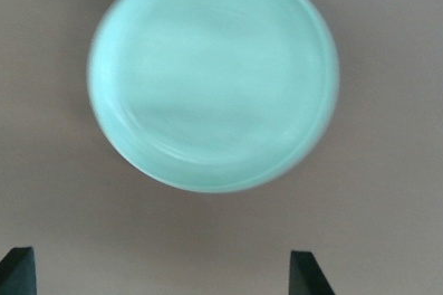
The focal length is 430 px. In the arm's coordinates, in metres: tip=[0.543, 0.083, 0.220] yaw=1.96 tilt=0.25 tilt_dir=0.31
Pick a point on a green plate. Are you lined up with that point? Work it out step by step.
Green plate: at (213, 74)
Going straight down, the gripper lands at: (184, 79)
Gap right in the image ≈ 0.025 m
Gap up in the image ≈ 0.004 m
Image right, in the arm's axes = (cos(yaw), sin(yaw)) = (cos(1.96), sin(1.96)) = (-0.379, 0.925)
Image up, in the arm's axes = (-sin(yaw), cos(yaw)) = (-0.925, -0.379)
Move = gap right × image right + gap up × image up = 0.025 × (-0.379, 0.925) + 0.004 × (-0.925, -0.379) = (-0.013, 0.022) m
Goal = tip + move = (0.543, 0.083) + (-0.013, 0.022) = (0.530, 0.105) m
Length of the move = √((-0.013)² + 0.022²) = 0.026 m
Lined up (within 0.02 m)? 0.026 ≥ 0.02, so no
